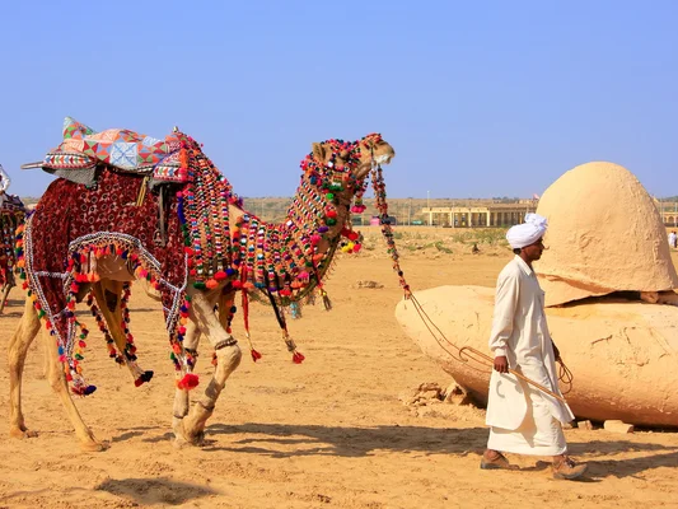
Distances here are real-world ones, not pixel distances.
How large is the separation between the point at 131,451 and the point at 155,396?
2.63 metres

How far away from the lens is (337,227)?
743 cm

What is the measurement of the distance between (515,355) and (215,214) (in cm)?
265

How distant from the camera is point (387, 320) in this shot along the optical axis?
1762 cm

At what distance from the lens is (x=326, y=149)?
24.3ft

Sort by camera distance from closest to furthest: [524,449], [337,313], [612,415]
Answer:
1. [524,449]
2. [612,415]
3. [337,313]

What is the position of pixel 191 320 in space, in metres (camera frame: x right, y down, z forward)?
(-1.23, 0.55, 7.97)

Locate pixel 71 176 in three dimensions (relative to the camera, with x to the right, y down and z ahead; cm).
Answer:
(-229, -67, 819)

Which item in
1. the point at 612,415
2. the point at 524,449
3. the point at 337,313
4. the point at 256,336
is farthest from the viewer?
the point at 337,313

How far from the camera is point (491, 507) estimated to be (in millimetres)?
6314

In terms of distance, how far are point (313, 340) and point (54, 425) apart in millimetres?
6420

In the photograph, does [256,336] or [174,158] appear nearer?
[174,158]

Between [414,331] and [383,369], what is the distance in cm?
284

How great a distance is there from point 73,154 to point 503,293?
3847 millimetres

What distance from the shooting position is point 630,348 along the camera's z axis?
8.45 metres

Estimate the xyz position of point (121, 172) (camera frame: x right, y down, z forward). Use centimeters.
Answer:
(-186, -70, 814)

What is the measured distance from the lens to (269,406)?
10.0 meters

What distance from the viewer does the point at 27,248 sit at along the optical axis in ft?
27.5

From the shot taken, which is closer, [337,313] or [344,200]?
[344,200]

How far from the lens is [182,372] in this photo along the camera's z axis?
7.77 m

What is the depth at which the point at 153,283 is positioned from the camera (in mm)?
7905

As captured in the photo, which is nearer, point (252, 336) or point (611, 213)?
point (611, 213)

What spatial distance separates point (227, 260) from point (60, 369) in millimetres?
1820
